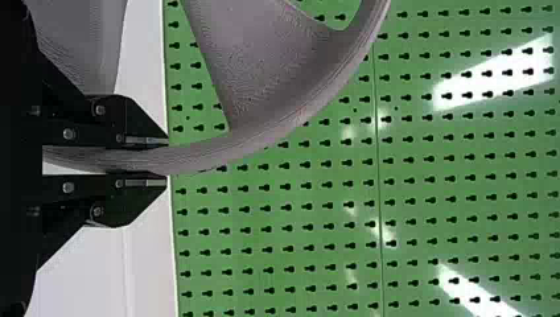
- Point (173, 184) and point (324, 13): distance in centimetres?
- approx. 54.8 cm
- Using depth, how far is point (377, 245) from point (387, 219) in centimetres?
- approx. 6.5 cm
- Let me know the depth of point (324, 13). I need it in centimetres.
- approx. 68.7 cm
- What distance separates point (255, 234) from the camera in centimetres?
- approx. 67.8 cm
- Give me the range from the camera to point (387, 219). I need it in centimetres.
- approx. 68.1 cm
- How far back from the lens is point (278, 227) in centimetres?
- approx. 67.9 cm
